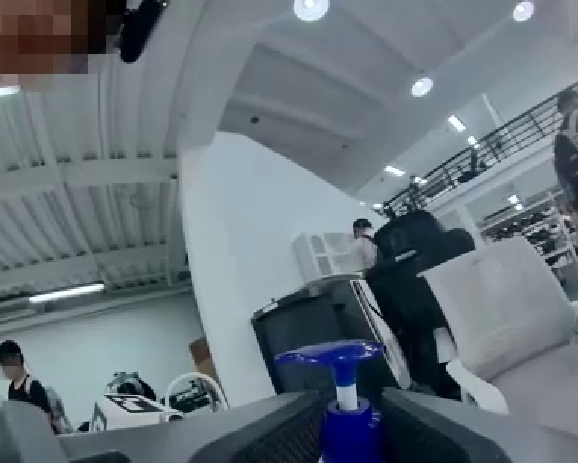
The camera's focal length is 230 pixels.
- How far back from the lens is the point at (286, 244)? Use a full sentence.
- In this image, the depth of the point at (286, 244) is roughly 2.81 meters.
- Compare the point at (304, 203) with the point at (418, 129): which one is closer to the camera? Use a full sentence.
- Of the two, the point at (304, 203) and the point at (418, 129), the one nearest the camera is the point at (304, 203).
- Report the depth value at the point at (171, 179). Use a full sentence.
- By my estimate, the point at (171, 179) is 2.05 meters from the camera.
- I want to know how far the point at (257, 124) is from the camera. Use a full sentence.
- Along the camera's viewing axis, the point at (257, 124) is 5.90 meters out.
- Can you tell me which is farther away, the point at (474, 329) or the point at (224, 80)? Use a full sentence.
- From the camera's viewpoint, the farther of the point at (474, 329) and the point at (224, 80) is the point at (224, 80).
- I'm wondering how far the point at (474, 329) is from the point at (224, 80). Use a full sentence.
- The vector from the point at (224, 80) to the point at (474, 329) has a length of 1.80 meters.
